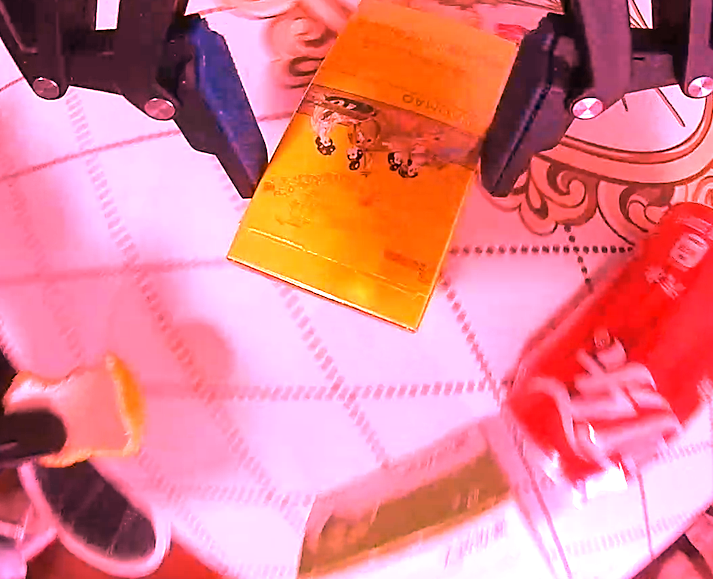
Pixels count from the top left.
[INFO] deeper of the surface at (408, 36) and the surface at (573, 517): the surface at (573, 517)
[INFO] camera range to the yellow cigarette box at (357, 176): 84 millimeters
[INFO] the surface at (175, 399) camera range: 152 millimeters
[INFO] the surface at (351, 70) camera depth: 87 millimeters
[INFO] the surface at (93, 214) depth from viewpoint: 141 millimeters
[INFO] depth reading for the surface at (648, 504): 154 millimeters
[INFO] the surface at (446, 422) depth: 149 millimeters
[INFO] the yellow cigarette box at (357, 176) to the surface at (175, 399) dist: 120 millimeters
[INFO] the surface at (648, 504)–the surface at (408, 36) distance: 230 millimeters
